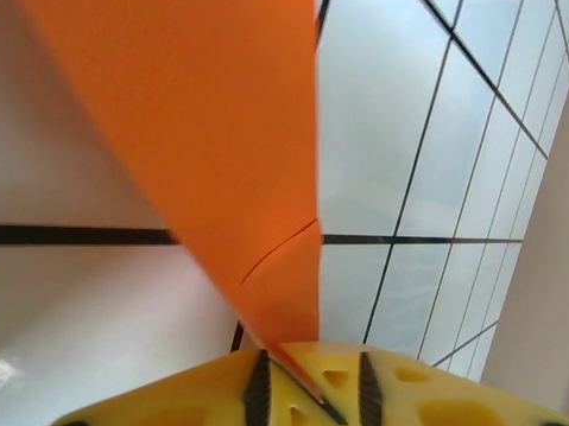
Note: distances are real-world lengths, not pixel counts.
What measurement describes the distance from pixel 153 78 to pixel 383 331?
0.632 feet

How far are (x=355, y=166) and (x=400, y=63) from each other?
0.046 meters

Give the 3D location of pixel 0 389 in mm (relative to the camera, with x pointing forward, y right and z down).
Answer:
(91, -53, 33)

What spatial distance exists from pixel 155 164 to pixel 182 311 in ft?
0.139

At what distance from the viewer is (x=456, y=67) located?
0.227m

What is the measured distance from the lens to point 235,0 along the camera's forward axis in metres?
0.102

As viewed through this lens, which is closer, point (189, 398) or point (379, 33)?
point (189, 398)

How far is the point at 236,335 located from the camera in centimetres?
14.6

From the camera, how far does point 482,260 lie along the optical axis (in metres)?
0.395

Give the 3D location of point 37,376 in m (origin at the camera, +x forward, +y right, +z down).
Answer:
(0.096, -0.049, 0.033)

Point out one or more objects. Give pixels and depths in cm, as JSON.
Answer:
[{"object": "white tiled table", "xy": [429, 150], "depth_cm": 22.9}]

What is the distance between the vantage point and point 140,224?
0.347 ft

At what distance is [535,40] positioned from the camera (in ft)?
1.112

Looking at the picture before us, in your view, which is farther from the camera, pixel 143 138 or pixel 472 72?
pixel 472 72

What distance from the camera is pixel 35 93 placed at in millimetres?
81

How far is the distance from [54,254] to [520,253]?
615 millimetres

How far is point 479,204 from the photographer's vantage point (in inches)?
13.13

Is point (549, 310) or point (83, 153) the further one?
point (549, 310)
